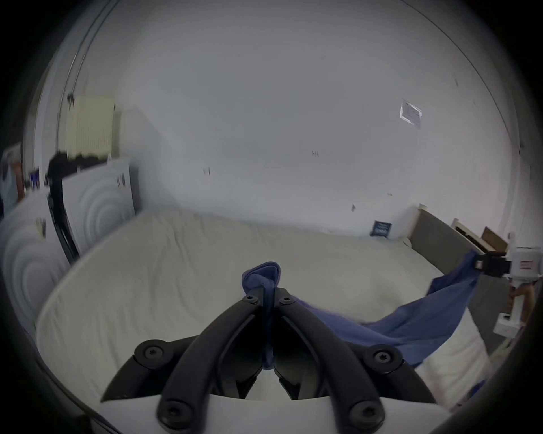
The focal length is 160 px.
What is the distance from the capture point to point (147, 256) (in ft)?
1.746

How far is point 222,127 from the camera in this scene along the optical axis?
2.715 ft

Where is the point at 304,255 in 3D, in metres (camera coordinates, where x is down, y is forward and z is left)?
(0.179, 0.746, -0.156)

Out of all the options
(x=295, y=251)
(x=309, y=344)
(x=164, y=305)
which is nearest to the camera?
(x=309, y=344)

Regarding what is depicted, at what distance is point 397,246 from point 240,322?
49.95 inches

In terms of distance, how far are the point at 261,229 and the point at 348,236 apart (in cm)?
57.2

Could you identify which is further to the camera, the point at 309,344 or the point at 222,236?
the point at 222,236

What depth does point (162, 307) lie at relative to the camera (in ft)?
1.203

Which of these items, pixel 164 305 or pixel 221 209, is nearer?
pixel 164 305

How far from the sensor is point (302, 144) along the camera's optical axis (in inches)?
33.78

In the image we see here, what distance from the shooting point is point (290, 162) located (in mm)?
904

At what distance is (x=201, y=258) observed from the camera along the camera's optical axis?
609 millimetres

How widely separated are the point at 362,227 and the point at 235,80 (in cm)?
128.6

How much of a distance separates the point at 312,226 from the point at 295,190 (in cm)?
27.8

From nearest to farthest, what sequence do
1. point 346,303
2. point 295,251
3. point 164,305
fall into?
1. point 164,305
2. point 346,303
3. point 295,251

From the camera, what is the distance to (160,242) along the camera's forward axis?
633 mm

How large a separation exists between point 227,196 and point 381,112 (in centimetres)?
116.2

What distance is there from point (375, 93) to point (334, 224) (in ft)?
3.114

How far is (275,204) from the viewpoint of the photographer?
100.8 centimetres

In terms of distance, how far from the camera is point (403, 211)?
99.5 cm

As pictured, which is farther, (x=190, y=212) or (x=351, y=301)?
(x=190, y=212)

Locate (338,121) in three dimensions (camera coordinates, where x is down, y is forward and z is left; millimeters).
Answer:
(-571, 790, -391)

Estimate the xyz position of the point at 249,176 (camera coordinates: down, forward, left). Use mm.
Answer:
(-249, 942, 132)
